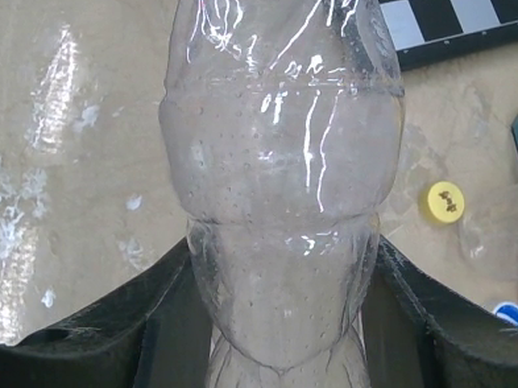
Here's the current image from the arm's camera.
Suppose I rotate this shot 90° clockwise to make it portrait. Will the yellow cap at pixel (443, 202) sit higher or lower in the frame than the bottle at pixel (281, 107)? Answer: lower
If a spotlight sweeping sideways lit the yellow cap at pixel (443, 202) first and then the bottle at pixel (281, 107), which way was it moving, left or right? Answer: left
